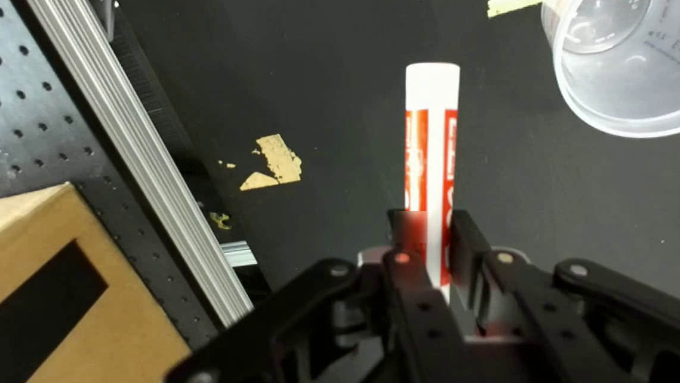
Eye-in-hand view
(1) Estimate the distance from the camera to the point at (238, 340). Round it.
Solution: approximately 9 centimeters
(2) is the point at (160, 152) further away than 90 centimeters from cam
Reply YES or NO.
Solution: NO
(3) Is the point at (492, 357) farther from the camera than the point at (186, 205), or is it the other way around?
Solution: the point at (186, 205)
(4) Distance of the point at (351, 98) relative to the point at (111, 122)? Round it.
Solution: approximately 19 centimeters
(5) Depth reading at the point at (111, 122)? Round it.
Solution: approximately 33 centimeters
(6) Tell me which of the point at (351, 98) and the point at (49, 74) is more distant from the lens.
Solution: the point at (351, 98)
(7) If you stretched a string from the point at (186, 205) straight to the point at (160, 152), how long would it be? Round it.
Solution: approximately 5 centimeters
